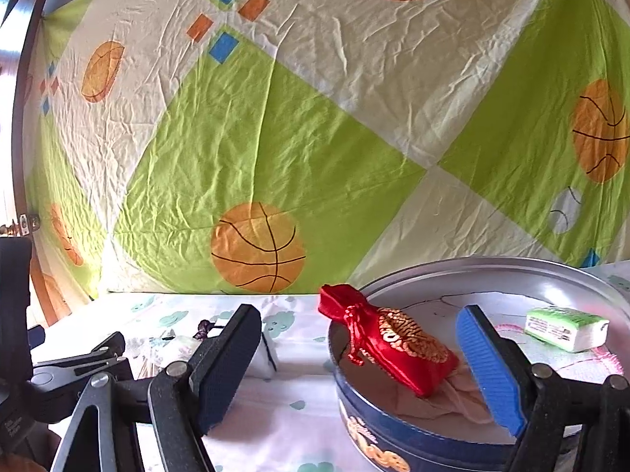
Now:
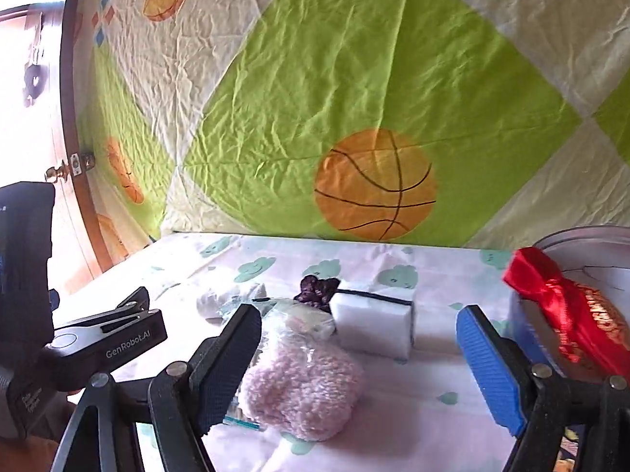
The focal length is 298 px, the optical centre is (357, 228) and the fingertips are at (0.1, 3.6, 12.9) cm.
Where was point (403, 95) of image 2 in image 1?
[268, 173]
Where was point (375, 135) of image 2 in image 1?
[250, 207]
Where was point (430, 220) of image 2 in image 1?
[305, 272]
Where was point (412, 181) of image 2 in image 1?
[283, 241]
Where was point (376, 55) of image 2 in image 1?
[247, 142]
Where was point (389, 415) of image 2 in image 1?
[251, 416]
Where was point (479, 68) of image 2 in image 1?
[325, 143]
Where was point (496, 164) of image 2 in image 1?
[350, 220]
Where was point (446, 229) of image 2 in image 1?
[321, 278]
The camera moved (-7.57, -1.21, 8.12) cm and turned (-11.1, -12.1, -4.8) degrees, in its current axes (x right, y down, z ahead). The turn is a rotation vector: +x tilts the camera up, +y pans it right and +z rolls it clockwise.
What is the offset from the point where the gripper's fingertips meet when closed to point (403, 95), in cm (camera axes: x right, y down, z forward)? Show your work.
Match in image 1: (268, 173)
Lens distortion: too large to triangulate
Estimated depth: about 28.1 cm
Right of the camera: about 4.7 cm
Down from the camera: about -13.6 cm
Offset = (right, down, depth) - fingertips = (4.7, -13.6, 28.1) - (0.1, 3.6, 12.9) = (4.6, -17.2, 15.2) cm
Would closing now pinch that exact spot? no
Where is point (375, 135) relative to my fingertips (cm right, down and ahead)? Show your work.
Match in image 1: (250, 207)
Lens distortion: too large to triangulate
Estimated depth: about 30.9 cm
Right of the camera: about 1.9 cm
Down from the camera: about -10.0 cm
Offset = (right, down, depth) - fingertips = (1.9, -10.0, 30.9) - (0.1, 3.6, 12.9) = (1.8, -13.6, 18.0) cm
Would closing now pinch that exact spot? no
